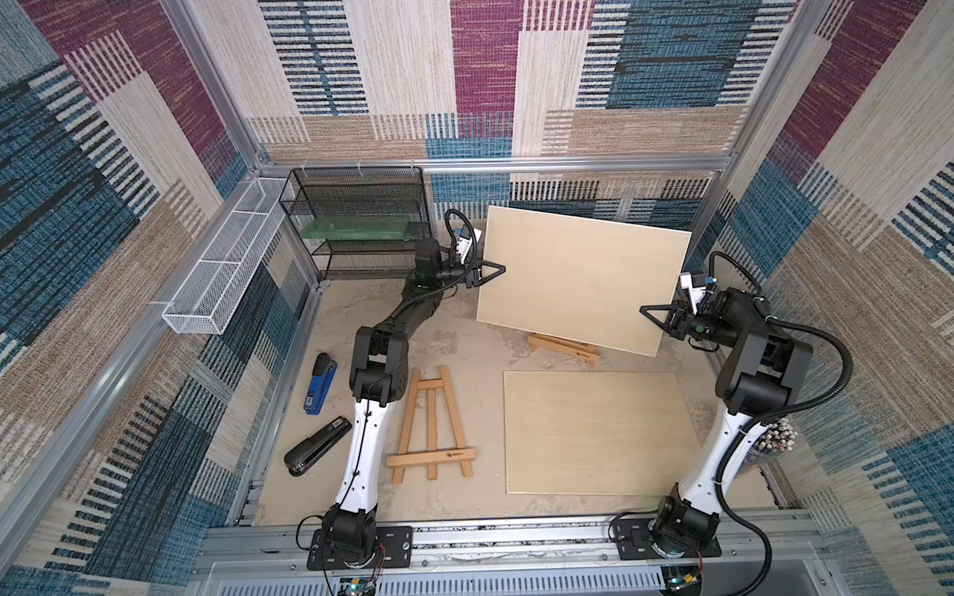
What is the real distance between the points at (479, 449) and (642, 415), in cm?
41.0
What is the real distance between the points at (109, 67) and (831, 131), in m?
1.233
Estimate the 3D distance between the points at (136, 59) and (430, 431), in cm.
88.1
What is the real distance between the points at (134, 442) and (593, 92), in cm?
110.2
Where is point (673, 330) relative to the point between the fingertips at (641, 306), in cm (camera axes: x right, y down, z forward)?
4.9, 5.3, -5.0
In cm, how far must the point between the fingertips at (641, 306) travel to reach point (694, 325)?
11.6
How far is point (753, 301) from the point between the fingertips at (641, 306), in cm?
21.8
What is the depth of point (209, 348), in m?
0.792
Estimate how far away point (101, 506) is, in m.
0.561
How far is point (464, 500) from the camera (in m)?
0.812
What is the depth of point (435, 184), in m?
1.026
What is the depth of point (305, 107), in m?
0.853
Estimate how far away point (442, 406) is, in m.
0.935
